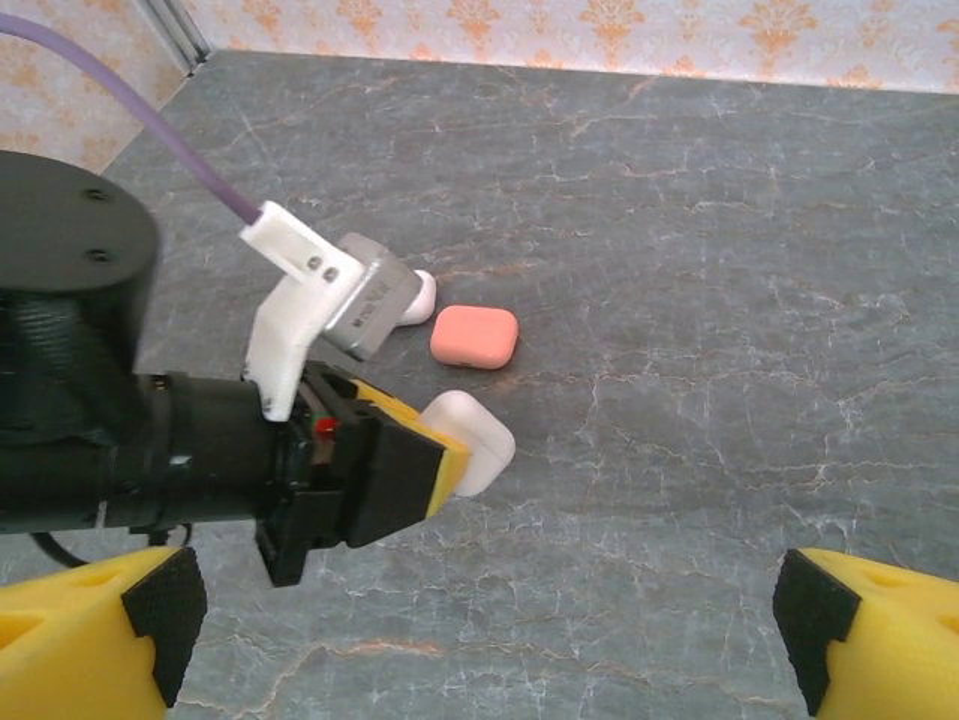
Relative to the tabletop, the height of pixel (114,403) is 0.217 metres.
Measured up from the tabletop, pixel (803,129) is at 0.000 metres.
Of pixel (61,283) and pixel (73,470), pixel (73,470) is lower.
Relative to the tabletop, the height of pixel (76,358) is 0.241 metres.
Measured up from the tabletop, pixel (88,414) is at 0.219 metres.
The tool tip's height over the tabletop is 0.250 metres.
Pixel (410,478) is 0.118 metres above the tabletop.
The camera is 0.346 metres above the tabletop.
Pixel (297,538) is 0.149 metres above the tabletop.
